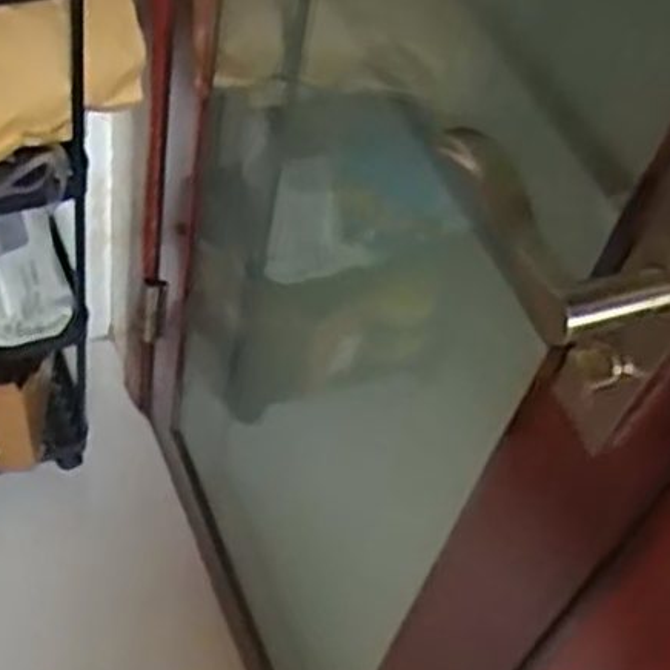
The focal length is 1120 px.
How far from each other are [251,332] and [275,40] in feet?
1.76

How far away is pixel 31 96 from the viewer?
0.94m

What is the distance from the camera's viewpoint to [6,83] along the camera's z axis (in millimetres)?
931

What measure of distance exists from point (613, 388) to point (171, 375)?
1000 mm

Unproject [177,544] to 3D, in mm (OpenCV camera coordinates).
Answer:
(-201, 265, 1408)

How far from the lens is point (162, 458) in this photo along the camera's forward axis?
145.0 cm

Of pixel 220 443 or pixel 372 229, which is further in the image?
pixel 220 443

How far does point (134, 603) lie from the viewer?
1360 millimetres

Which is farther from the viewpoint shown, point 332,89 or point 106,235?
point 106,235

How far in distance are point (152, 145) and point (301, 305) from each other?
0.33 metres

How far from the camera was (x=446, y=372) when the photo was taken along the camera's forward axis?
1405 mm

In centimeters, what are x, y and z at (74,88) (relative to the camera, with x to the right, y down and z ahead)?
(-23.2, -21.9, 97.6)

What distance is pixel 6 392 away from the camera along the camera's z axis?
124.5cm

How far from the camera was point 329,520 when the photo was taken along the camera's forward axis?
58.85 inches

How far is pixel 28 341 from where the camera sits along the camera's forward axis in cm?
118.1

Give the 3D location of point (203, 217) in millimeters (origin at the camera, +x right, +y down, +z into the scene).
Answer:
(-167, -148, 1399)

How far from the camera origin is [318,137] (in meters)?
1.13

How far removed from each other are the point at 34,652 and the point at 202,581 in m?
0.22

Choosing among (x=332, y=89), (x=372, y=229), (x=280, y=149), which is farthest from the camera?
(x=372, y=229)

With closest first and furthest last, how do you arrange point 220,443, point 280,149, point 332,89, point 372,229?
point 332,89 < point 280,149 < point 372,229 < point 220,443

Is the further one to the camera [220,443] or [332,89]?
[220,443]

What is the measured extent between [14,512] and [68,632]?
0.534 feet

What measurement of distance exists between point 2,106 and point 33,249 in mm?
268
